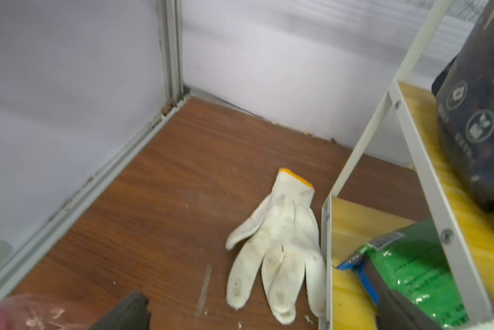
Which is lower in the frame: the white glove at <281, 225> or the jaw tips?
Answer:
the jaw tips
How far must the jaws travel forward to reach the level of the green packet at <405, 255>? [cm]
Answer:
10.9 centimeters
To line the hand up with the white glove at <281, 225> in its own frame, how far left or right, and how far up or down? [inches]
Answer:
right 1.2 inches / down 4.9 inches
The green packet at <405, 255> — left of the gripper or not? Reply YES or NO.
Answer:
NO
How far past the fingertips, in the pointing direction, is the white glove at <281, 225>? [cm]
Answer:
19.5 centimeters
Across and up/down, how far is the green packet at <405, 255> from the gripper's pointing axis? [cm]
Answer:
right 14.1 centimeters / down 8.8 centimeters
